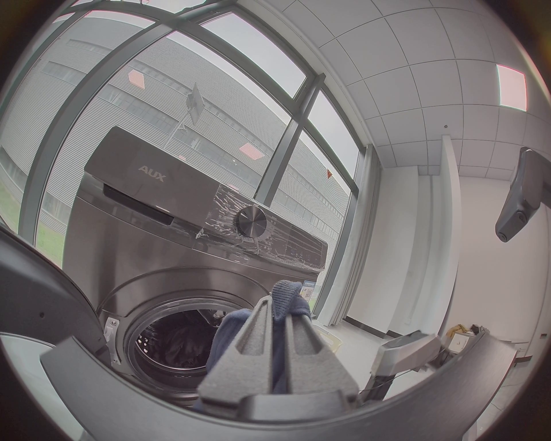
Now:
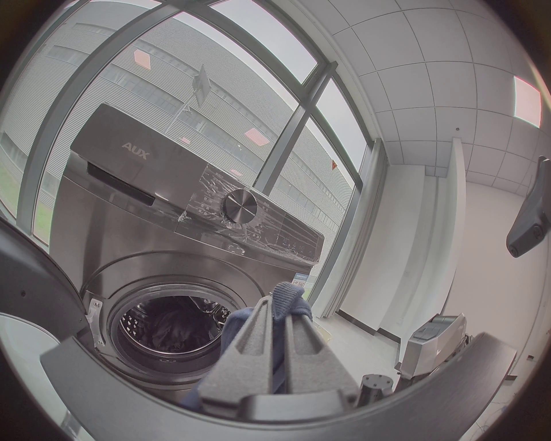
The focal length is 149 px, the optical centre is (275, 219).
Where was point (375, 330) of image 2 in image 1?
[385, 333]
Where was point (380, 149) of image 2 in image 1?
[372, 154]
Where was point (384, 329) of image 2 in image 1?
[393, 331]
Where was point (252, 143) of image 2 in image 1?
[247, 158]
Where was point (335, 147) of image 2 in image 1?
[329, 157]
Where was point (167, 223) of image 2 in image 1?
[185, 241]
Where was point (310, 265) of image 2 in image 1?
[317, 272]
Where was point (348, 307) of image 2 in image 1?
[356, 313]
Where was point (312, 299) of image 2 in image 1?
[318, 306]
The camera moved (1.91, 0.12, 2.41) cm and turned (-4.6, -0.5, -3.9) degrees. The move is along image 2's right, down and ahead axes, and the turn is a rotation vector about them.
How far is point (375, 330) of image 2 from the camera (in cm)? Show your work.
Same point in image 1: (385, 333)
Lens distortion: too large to triangulate
Depth ≈ 166.2 cm
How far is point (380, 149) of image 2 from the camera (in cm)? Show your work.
Same point in image 1: (372, 154)
Lens distortion: too large to triangulate
Depth ≈ 200.6 cm
